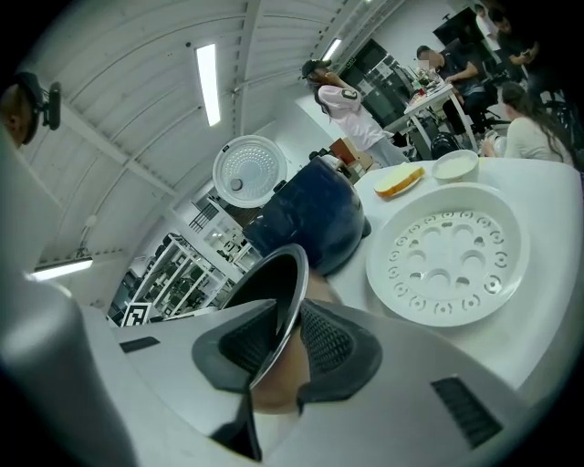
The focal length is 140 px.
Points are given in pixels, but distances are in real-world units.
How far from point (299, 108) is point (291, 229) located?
3653 millimetres

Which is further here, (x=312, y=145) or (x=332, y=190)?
(x=312, y=145)

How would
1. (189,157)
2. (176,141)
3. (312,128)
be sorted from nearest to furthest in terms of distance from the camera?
(176,141)
(189,157)
(312,128)

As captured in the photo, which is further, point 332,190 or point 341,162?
point 341,162

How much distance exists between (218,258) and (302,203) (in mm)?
3125

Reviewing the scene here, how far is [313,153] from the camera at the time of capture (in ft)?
7.352

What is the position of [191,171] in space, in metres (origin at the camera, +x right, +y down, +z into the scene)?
(-2.253, -1.351, 2.630)

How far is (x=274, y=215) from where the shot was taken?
23.7cm

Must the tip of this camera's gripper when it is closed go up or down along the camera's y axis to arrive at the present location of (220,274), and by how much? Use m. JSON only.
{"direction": "down", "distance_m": 0.893}

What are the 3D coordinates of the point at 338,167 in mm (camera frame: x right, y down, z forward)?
(855, -1119, 2233)

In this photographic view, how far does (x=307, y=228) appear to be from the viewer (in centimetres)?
23.9

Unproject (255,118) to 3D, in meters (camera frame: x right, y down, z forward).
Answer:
(-0.841, -2.827, 2.841)

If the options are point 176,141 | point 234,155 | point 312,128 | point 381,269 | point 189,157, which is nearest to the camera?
point 381,269

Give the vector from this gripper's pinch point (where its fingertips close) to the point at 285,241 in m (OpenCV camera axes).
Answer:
(-0.001, -0.034, 0.145)

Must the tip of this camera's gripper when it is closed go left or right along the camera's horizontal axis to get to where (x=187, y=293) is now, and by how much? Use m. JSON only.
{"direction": "left", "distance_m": 1.994}

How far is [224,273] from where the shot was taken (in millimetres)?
2807

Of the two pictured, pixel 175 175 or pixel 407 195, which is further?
pixel 175 175

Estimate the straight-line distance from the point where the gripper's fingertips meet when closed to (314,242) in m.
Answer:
0.151

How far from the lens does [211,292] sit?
2.312 metres

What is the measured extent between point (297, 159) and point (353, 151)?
1.825 m

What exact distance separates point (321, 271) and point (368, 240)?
5.12 inches

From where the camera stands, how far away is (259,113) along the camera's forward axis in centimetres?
277.1

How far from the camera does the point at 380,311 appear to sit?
0.509 feet

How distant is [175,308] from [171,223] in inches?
72.39

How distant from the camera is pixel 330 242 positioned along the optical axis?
9.70 inches

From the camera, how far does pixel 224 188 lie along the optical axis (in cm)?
46.1

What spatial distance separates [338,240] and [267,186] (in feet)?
1.102
